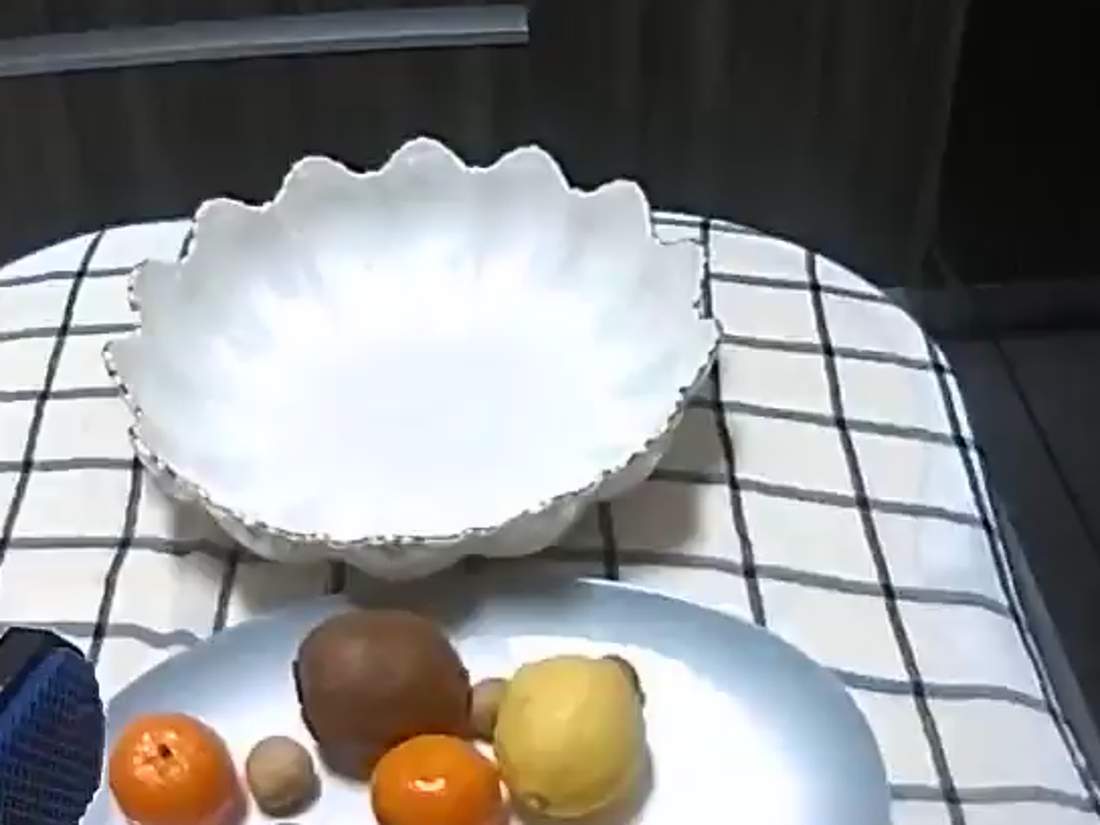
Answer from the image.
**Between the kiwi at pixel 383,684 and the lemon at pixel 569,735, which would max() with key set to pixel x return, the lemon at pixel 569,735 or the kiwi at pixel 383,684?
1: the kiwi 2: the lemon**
2

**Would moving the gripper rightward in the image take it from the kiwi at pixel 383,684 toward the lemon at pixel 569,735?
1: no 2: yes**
2

